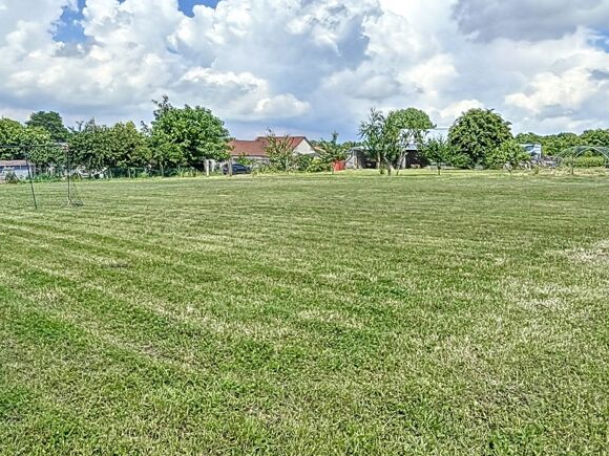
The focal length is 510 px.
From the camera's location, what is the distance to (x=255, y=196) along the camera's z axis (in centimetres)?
2100

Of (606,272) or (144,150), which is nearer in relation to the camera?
(606,272)

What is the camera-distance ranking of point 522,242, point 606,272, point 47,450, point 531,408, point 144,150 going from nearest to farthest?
point 47,450 → point 531,408 → point 606,272 → point 522,242 → point 144,150

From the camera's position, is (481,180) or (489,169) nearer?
(481,180)

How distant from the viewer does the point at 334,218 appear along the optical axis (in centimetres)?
1274

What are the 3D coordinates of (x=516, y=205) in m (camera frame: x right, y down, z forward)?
(6.15, -0.76, 16.00)

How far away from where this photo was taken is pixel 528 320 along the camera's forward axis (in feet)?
16.1

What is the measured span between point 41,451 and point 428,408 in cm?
214

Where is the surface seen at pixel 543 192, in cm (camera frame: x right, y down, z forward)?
(950, -159, 2191)

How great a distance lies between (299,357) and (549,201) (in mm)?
15633

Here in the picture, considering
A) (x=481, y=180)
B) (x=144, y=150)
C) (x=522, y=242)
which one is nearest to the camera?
(x=522, y=242)

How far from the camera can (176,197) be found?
67.7 ft

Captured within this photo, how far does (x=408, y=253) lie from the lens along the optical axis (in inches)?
317

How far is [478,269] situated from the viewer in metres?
6.92

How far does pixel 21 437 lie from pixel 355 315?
9.82 feet

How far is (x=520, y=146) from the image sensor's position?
48.9 metres

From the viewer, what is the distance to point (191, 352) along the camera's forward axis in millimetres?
4023

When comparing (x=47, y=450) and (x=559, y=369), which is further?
(x=559, y=369)

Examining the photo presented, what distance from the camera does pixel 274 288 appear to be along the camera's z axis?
5.92m

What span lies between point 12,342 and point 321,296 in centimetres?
298

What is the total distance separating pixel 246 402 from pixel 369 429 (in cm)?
75

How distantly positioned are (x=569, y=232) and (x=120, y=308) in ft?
28.1

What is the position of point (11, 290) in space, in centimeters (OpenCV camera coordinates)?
(-341, 72, 575)
